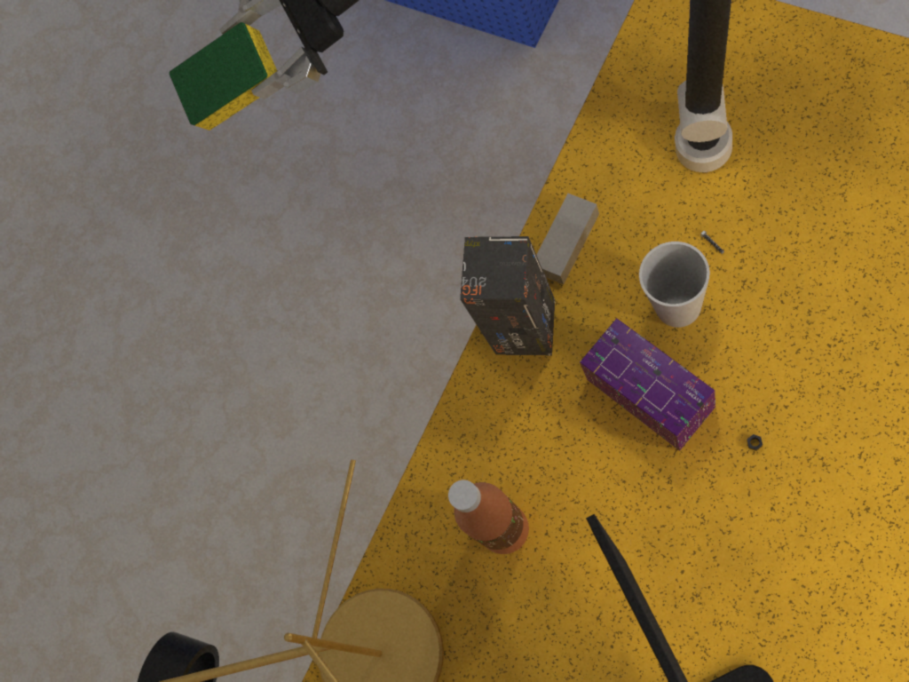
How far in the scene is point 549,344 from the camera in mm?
1428

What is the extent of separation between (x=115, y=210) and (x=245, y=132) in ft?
1.054

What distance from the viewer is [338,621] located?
1400mm

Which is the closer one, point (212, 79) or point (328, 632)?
point (212, 79)

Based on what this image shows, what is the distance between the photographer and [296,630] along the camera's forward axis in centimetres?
215.6

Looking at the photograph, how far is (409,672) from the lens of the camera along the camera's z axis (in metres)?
1.364

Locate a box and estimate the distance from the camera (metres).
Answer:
[508,295], 1.264 metres

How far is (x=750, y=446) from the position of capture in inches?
53.60

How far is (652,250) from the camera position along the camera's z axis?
134.8 cm

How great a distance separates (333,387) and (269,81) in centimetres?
109.3

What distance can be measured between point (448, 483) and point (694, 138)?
0.506 meters

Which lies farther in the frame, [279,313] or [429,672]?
[279,313]

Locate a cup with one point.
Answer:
(675, 281)

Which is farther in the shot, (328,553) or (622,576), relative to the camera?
(328,553)

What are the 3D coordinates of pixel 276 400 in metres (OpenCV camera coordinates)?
(-0.346, 0.116, 2.300)

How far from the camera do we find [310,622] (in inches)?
84.85

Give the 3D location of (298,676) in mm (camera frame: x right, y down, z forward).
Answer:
(-280, 603, 2130)

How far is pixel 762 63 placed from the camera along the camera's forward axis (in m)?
1.509

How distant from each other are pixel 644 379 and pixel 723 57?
0.362 metres
